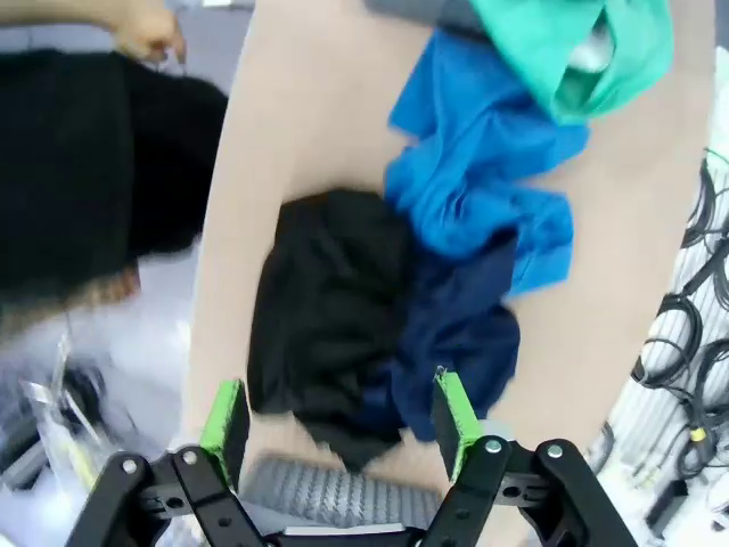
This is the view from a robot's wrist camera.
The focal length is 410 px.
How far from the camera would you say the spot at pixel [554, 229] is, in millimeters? 422 millimeters
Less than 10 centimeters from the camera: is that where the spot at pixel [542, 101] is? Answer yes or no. no
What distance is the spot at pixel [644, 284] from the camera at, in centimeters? 45.0 centimeters
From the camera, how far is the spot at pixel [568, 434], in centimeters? 51.2 centimeters
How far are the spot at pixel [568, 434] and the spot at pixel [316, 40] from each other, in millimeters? 610 millimeters
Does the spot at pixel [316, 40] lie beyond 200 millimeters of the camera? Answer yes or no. yes
